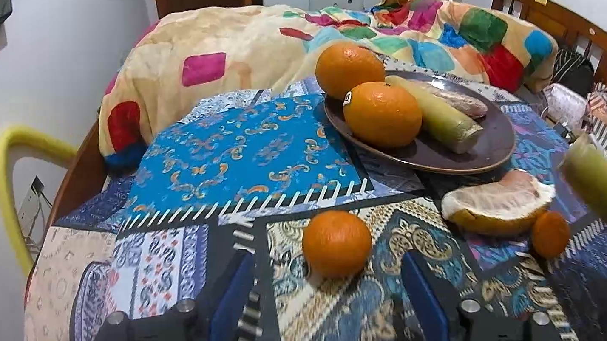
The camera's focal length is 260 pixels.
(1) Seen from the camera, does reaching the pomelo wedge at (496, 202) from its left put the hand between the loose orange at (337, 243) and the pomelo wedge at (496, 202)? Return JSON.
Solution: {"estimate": "yes"}
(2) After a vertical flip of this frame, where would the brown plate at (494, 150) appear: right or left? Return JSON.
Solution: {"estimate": "right"}
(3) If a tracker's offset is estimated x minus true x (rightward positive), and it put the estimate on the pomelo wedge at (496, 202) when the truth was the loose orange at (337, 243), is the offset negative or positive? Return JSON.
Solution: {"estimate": "positive"}
